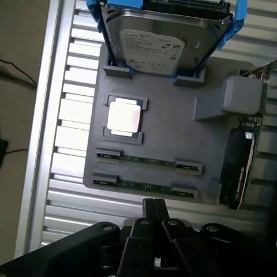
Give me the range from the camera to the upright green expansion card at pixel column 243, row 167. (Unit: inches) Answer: About 9.8 in from the camera.
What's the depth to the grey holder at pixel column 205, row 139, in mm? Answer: I'd estimate 320 mm.
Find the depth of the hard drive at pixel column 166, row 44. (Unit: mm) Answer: The hard drive at pixel column 166, row 44 sits about 214 mm away.
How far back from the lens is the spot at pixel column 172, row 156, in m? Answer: Close to 0.320 m.
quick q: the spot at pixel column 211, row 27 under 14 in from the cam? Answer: yes
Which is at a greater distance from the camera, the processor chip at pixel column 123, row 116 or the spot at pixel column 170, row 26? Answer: Probably the processor chip at pixel column 123, row 116.
